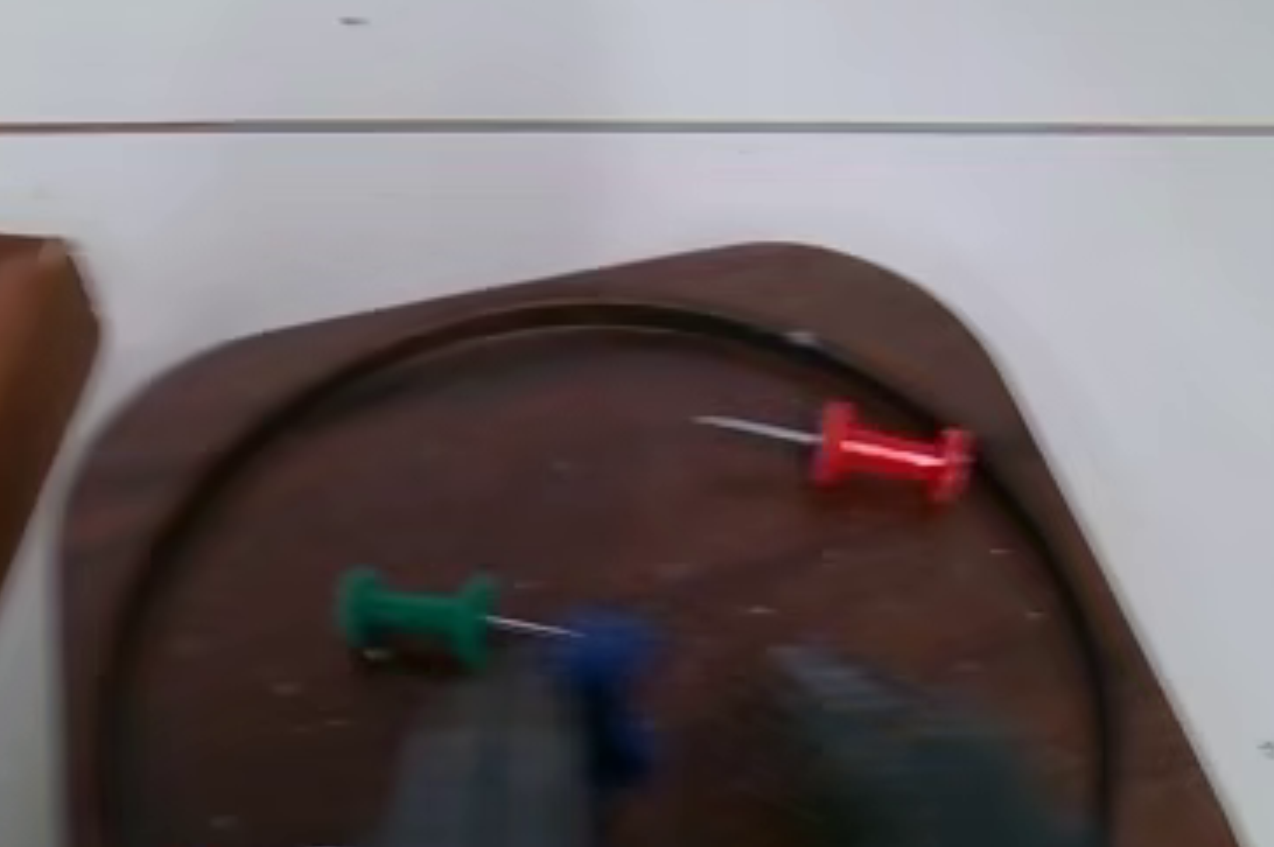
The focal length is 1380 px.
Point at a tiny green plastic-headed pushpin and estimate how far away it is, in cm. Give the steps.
Position in the image: (383, 617)
Edge pixels: (336, 612), (542, 625)
Span in pixels = sqrt((542 - 336)**2 + (625 - 612)**2) = 206 px
Real span ~ 1.8 cm
Distance = focal length * real span / span in pixels = 1380 * 1.8 / 206 = 12.1 cm
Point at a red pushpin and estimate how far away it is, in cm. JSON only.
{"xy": [848, 446], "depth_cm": 13.2}
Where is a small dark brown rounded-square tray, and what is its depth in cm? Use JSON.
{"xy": [537, 460], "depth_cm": 13.6}
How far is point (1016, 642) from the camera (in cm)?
12.1
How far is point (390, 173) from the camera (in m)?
0.165
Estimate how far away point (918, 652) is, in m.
0.118
